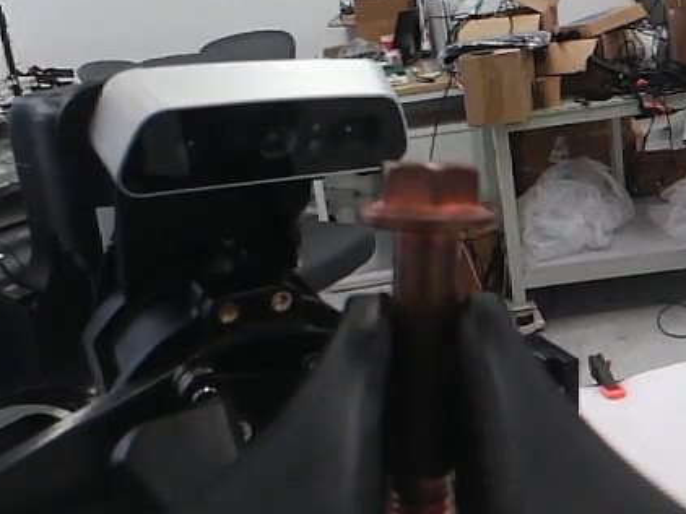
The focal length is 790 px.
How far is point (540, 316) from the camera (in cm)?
236.9
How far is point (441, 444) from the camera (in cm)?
11.3
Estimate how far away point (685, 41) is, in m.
2.292
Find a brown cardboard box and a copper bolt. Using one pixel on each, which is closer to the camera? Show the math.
Brown cardboard box: pixel (493, 77), depth ≈ 212.8 cm
Copper bolt: pixel (428, 204), depth ≈ 10.6 cm
Compare the depths: 10.6 < 212.8
Closer: copper bolt
